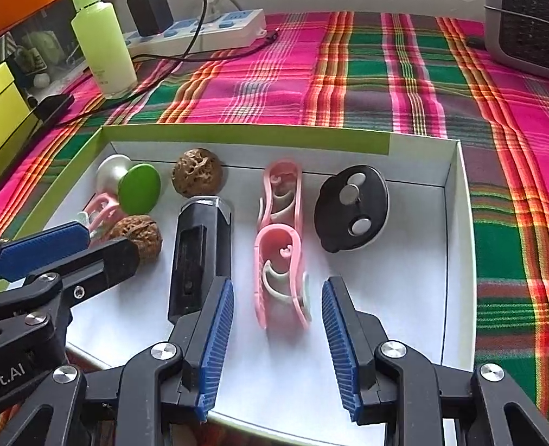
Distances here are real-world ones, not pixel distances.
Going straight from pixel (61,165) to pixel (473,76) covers 0.398 m.
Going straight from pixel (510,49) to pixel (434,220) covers 0.232 m.
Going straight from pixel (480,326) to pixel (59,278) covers 0.174 m.
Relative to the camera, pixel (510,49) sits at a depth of 0.233 m.
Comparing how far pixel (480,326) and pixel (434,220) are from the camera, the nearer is pixel (480,326).
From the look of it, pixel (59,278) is 0.098 m from the camera.
